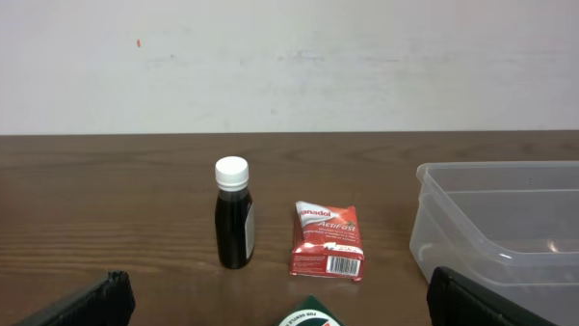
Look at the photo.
Prompt: How far must the jaws travel forward to reach the level of the bottle? Give it in millimeters.
Response: Something like 172 millimetres.

Prompt: my fingertips and the container at (496, 225), less than 210 millimetres apart? Yes or no?
Response: no

Prompt: Can you confirm the bottle lies to the right of the end effector? Yes or no?
Response: no

